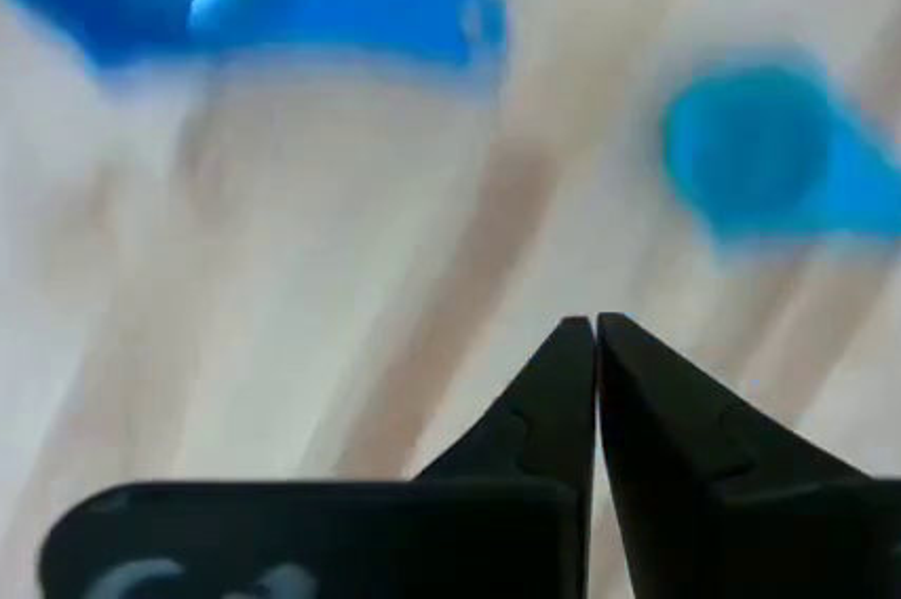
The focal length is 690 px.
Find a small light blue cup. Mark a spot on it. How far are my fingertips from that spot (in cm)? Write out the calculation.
Where the fingertips would meet: pixel (592, 346), depth ≈ 11.0 cm
Small light blue cup: pixel (783, 169), depth ≈ 26.9 cm
Forward = object depth − fingertip depth = 26.9 − 11.0 = 15.9 cm
Right of the fingertips ≈ 9.0 cm
Down from the fingertips ≈ -4.1 cm
Distance = √(forward² + right² + down²) = √(15.9² + 9.0² + (-4.1)²) = 18.7 cm
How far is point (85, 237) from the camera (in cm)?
23.3
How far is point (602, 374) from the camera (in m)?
0.087
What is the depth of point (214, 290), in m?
0.249
